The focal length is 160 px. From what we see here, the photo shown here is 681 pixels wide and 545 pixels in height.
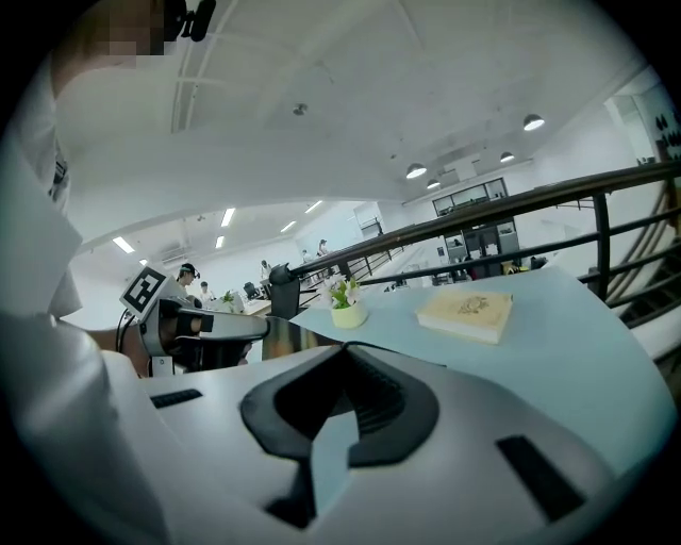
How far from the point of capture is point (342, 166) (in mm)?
3630

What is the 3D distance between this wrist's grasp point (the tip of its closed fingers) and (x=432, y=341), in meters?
0.348

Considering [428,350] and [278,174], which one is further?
[278,174]

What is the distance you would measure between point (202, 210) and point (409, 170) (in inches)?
168.30

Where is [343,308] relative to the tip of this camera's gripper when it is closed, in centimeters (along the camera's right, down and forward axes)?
(0.4, 9.7, 47.5)

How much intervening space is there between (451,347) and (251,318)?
387 millimetres

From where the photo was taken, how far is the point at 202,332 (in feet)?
0.423

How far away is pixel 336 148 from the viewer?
3370 millimetres

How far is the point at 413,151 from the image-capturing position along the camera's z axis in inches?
160.61

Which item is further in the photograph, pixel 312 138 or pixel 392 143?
pixel 392 143

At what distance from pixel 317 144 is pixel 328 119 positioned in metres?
0.627

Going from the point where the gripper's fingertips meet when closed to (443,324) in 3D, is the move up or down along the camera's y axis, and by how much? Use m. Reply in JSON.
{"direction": "down", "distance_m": 0.089}

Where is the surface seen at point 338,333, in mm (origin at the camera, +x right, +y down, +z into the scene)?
(-18, 236, 547)

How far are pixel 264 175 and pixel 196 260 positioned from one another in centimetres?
503.7

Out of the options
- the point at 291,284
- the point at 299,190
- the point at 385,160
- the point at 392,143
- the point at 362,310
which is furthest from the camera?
the point at 385,160

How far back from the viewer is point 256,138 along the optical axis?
2138 millimetres

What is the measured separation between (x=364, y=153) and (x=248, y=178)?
3.112 metres

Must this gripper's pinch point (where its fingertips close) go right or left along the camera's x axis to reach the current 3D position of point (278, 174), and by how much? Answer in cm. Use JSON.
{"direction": "left", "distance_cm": 117.3}

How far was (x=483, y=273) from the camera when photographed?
4.997m

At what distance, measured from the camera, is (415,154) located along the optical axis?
4265 millimetres

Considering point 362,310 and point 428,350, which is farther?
point 362,310

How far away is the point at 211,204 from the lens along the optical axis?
1.805 m

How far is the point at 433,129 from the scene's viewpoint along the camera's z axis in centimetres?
316.4

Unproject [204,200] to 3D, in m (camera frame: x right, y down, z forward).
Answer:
(-1.950, -0.940, 1.736)

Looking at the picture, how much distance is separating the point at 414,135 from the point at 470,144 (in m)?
2.557

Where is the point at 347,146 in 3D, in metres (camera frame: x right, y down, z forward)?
(0.082, -2.943, 3.355)

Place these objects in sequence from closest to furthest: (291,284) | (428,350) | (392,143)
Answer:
(428,350)
(291,284)
(392,143)
